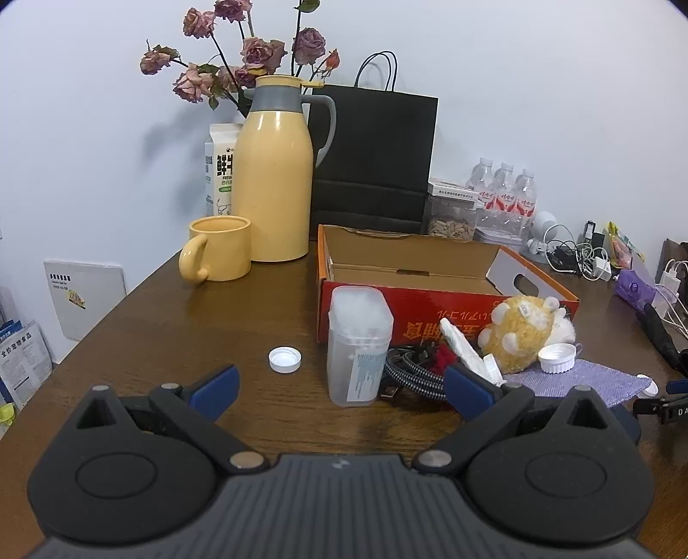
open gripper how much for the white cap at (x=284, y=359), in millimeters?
approximately 31 mm
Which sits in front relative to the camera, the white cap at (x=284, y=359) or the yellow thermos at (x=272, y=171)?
the white cap
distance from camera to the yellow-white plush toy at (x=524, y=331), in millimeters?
approximately 246 mm
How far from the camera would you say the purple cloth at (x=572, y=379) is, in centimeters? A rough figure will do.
approximately 23 cm
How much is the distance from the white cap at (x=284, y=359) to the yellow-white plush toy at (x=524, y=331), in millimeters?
approximately 221 mm
